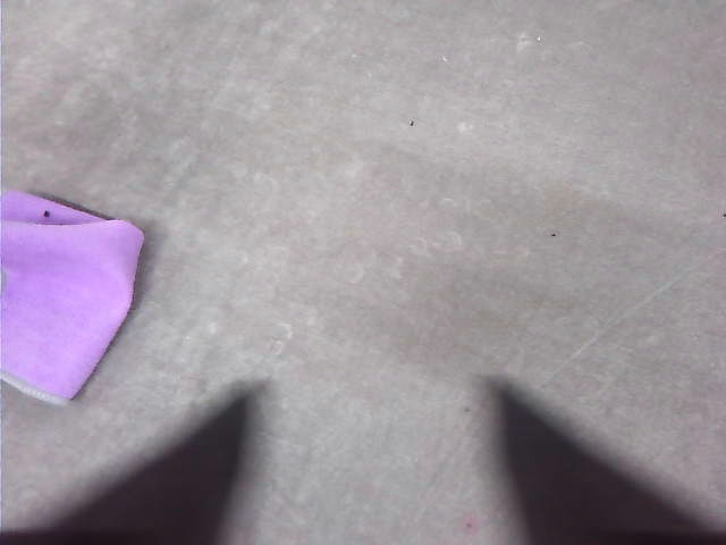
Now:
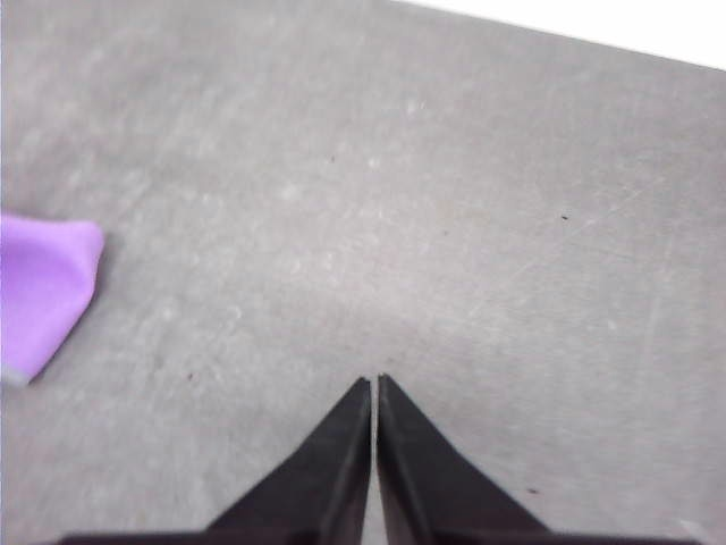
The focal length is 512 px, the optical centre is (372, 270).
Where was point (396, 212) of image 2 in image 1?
[489, 202]
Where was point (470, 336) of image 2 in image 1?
[572, 385]
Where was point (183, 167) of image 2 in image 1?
[233, 134]
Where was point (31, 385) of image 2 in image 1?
[73, 402]
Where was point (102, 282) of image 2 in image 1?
[144, 283]
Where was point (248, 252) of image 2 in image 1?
[304, 252]
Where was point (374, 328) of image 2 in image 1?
[449, 364]
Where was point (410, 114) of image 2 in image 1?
[520, 51]
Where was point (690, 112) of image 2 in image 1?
out of view
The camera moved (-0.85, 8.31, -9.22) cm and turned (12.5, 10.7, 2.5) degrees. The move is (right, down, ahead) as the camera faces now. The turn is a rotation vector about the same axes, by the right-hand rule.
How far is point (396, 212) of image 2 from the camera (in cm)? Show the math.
Same point in image 1: (489, 202)
Lens distortion: small
Corrected for the turn = (489, 202) rotated by (-12.5, -10.7, -2.5) degrees = (390, 312)
Shift in y = 312 - 212 = 100 px
Pixels from centre = 312 - 270 = 42 px
Depth = (focal length * move down - pixels from centre * move ahead) / shift = (512 * 8.31 - 42 * (-9.22)) / 100 = (4254.72 - (-387.24)) / 100 = 4641.96 / 100 = 46.4 cm
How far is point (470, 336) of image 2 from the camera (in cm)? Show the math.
Same point in image 1: (572, 385)
Lens distortion: small
Corrected for the turn = (572, 385) rotated by (-12.5, -10.7, -2.5) degrees = (485, 493)
Shift in y = 493 - 336 = 157 px
Pixels from centre = 493 - 270 = 223 px
Depth = (focal length * move down - pixels from centre * move ahead) / shift = (512 * 8.31 - 223 * (-9.22)) / 157 = (4254.72 - (-2056.06)) / 157 = 6310.78 / 157 = 40.2 cm
